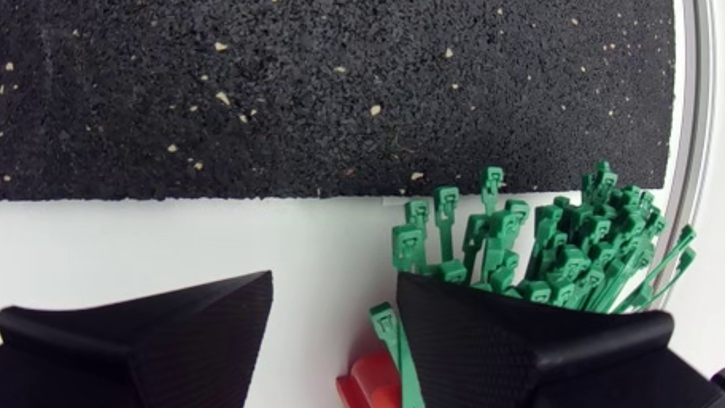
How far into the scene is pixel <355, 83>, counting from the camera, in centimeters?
~14.7 centimeters

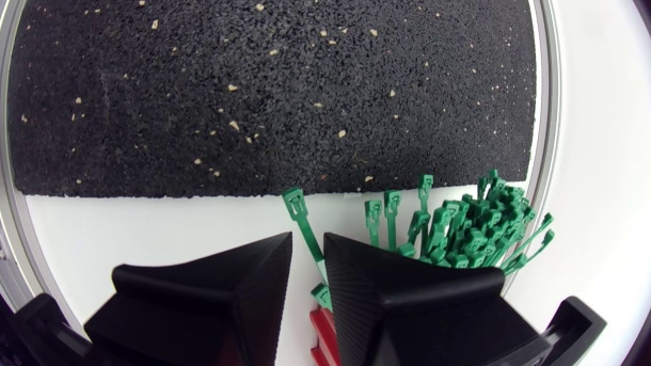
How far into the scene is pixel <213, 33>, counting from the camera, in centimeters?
~10.1 centimeters

